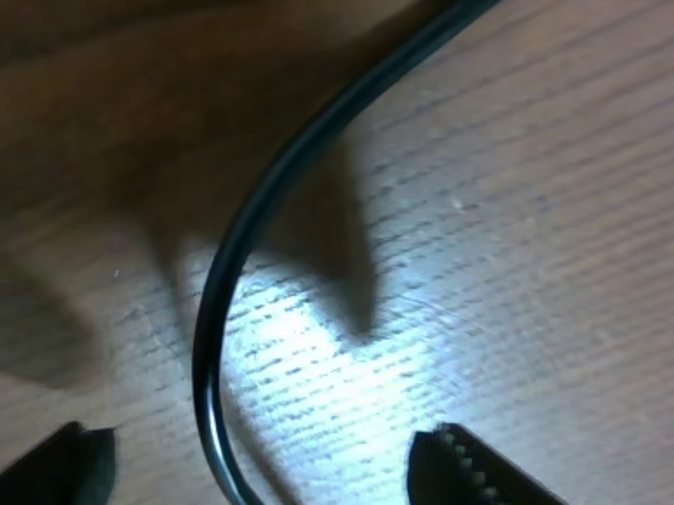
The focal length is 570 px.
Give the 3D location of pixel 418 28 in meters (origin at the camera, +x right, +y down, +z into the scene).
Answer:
(0.012, -0.034, 0.088)

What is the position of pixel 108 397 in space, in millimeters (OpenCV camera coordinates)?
(-44, 28, 104)

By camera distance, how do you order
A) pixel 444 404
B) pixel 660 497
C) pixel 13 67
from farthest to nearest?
pixel 660 497 > pixel 444 404 > pixel 13 67

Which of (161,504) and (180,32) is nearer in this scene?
(180,32)

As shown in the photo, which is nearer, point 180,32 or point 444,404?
point 180,32

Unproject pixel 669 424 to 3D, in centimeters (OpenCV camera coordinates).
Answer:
(7.8, 4.1, 14.5)

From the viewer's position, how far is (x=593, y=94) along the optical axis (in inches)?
3.98

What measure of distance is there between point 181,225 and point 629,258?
0.286 feet

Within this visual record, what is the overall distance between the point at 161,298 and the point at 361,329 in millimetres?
39

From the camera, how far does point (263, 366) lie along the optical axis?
4.30 inches

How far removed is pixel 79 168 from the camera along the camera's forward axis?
0.084m

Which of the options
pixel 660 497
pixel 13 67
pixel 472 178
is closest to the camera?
pixel 13 67

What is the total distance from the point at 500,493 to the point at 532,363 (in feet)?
0.189

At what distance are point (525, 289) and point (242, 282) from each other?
56mm

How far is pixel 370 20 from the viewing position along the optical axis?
0.283 feet

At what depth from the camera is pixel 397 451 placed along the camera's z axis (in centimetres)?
12.8

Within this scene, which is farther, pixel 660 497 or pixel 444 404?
pixel 660 497

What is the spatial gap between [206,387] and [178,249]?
0.027 metres

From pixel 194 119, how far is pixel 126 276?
0.030 meters

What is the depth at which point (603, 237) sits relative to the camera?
0.115m

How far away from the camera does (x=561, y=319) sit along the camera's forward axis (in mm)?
122

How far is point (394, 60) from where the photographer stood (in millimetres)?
88

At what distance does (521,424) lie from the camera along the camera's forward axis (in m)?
0.133
